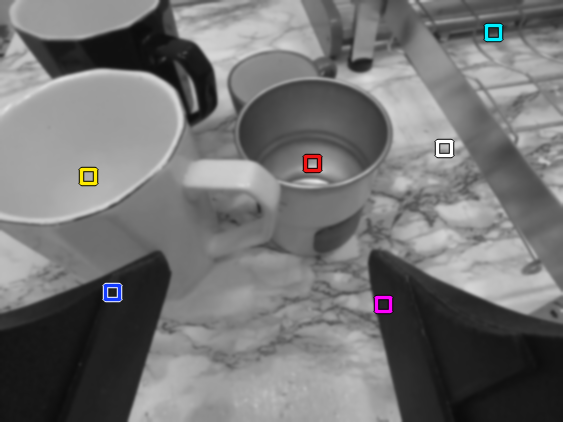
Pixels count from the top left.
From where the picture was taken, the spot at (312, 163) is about 9.2 inches away.
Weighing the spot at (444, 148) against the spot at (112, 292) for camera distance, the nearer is the spot at (112, 292).
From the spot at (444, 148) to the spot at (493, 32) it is 6.9 inches.
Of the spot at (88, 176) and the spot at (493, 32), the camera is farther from the spot at (493, 32).
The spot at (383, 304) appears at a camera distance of 5.1 inches.
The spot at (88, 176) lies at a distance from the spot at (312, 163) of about 5.3 inches.
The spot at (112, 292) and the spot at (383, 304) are 3.7 inches apart.
